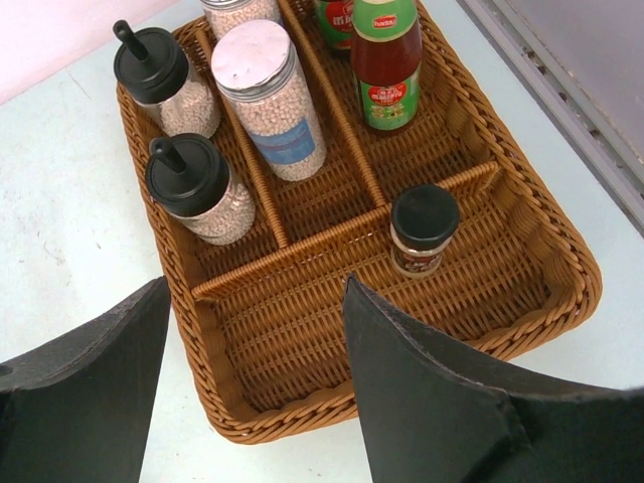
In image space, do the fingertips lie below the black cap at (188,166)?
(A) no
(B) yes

(B) yes

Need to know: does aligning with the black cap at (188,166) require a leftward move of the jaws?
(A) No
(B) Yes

(B) Yes

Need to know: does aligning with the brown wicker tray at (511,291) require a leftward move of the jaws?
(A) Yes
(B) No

(B) No

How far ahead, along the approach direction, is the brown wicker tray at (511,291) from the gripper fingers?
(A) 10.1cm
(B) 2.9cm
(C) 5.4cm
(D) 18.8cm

(A) 10.1cm

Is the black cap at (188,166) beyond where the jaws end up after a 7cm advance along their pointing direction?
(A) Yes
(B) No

(A) Yes

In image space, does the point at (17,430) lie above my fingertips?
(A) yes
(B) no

(B) no

